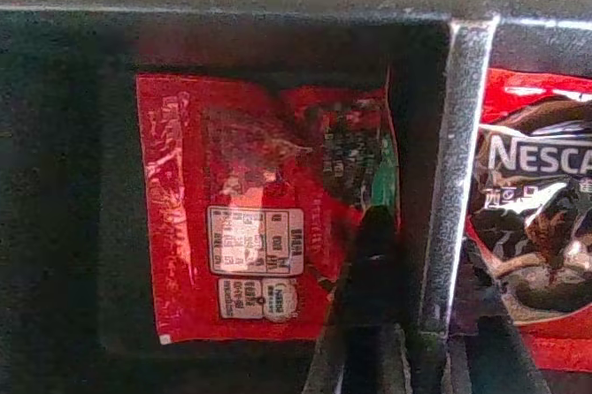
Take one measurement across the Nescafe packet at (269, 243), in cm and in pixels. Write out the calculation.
Actual size ≈ 5.7 cm
Edges: (265, 88), (273, 339)
Apparent size = √((273 - 265)² + (339 - 88)²) = 251 px
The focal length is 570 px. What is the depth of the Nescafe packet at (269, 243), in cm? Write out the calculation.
Depth = focal length · actual size / apparent size = 570 · 5.7 / 251 = 12.9 cm
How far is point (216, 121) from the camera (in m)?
0.12
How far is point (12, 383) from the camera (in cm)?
10.7
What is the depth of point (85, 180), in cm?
12.6
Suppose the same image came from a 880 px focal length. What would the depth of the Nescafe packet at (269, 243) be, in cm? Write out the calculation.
Depth = focal length · actual size / apparent size = 880 · 5.7 / 251 = 20.0 cm
